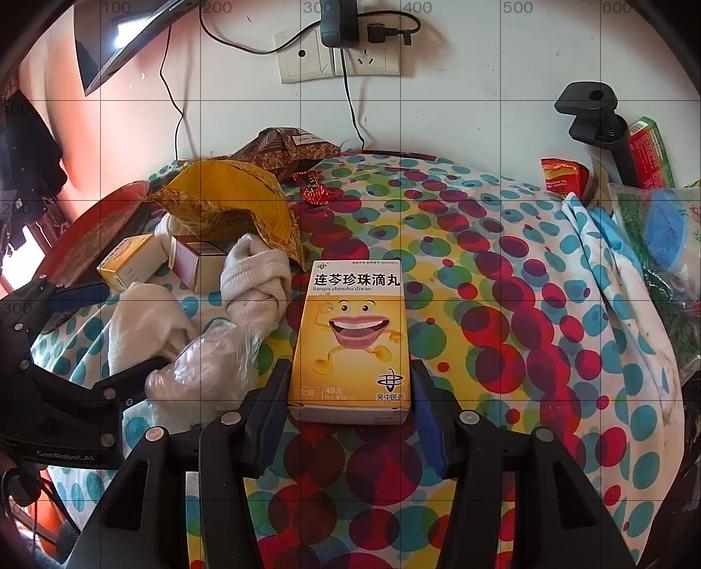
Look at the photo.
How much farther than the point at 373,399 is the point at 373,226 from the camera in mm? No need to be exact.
121
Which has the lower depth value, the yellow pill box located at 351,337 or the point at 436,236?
yellow pill box located at 351,337
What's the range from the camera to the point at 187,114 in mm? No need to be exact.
361
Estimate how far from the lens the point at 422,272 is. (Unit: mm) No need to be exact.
183
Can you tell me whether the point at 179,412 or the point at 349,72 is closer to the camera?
point at 179,412
